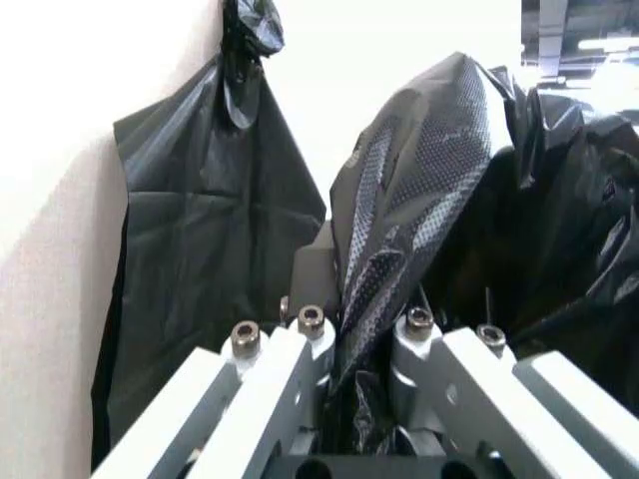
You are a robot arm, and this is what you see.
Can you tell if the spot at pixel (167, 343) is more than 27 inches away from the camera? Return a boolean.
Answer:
false
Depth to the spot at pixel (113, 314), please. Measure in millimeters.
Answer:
About 241 millimeters.
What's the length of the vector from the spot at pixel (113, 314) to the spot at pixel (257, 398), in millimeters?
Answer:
About 221 millimeters.
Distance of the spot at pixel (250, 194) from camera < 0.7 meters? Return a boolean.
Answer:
true
